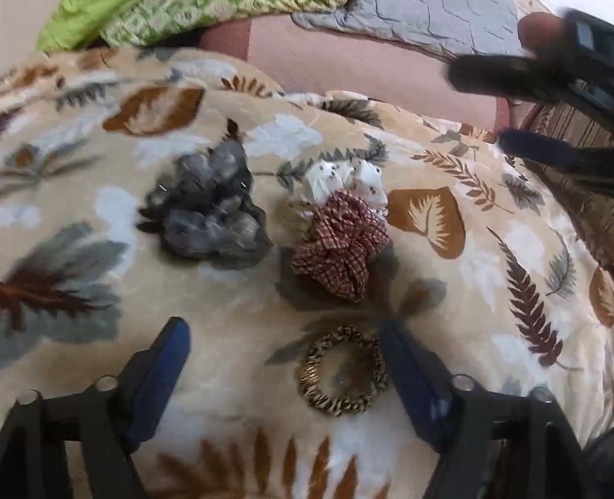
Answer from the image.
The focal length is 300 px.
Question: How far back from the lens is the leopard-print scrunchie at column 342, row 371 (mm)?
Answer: Looks like 185 millimeters.

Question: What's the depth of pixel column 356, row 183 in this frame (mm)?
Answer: Its depth is about 246 millimeters.

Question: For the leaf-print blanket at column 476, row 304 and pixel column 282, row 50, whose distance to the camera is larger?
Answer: Looks like pixel column 282, row 50.

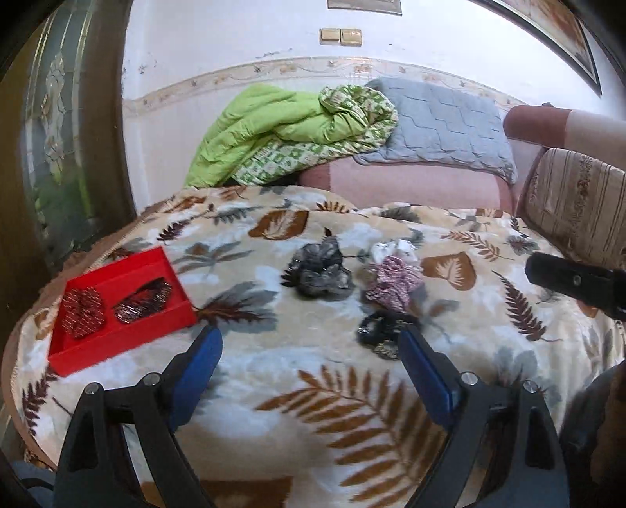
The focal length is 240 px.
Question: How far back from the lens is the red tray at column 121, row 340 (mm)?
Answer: Looks like 218 millimeters.

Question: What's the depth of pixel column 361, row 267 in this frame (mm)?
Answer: Its depth is about 423 millimeters.

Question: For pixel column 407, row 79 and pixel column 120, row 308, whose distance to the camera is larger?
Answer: Looks like pixel column 407, row 79.

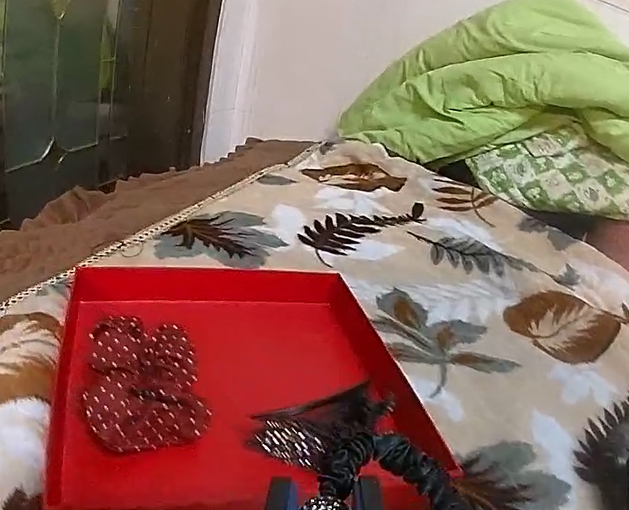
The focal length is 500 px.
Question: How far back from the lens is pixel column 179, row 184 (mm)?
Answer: Looks like 639 millimeters.

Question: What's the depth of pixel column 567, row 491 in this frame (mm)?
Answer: Its depth is about 313 millimeters.

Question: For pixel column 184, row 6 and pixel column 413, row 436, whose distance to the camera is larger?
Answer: Looks like pixel column 184, row 6.

